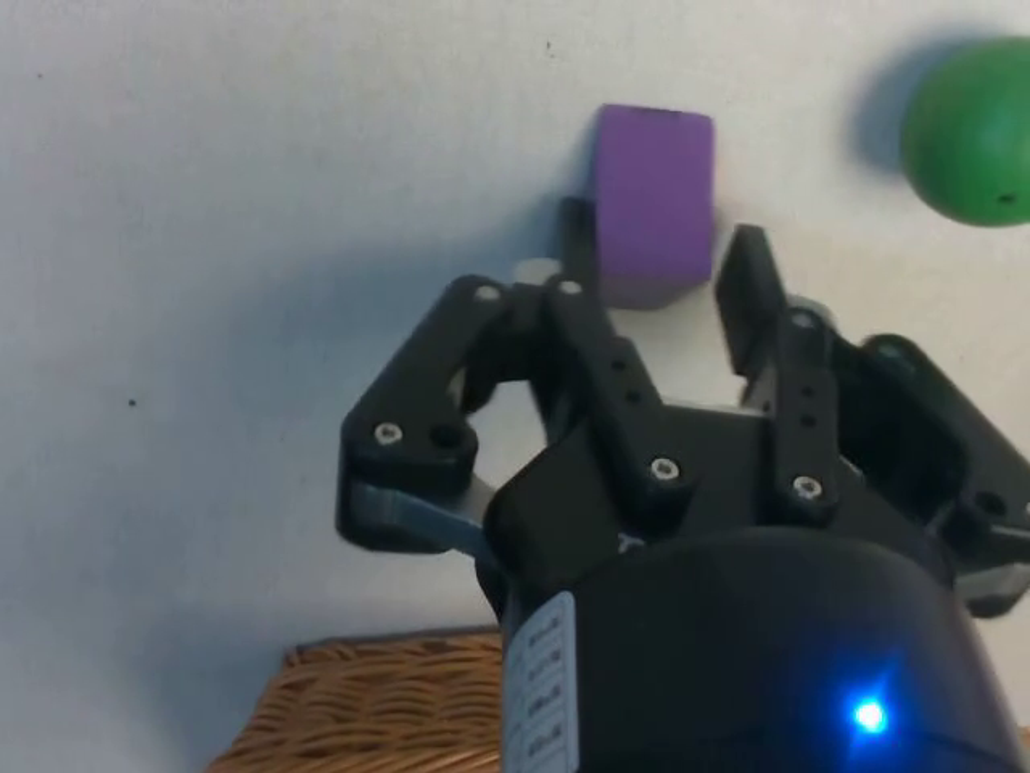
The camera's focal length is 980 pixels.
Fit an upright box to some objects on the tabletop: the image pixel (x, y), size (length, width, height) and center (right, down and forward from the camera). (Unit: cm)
- purple block: [655, 219], [5.0, 2.8, 2.9], [3.2, -4.0, 24.1] cm

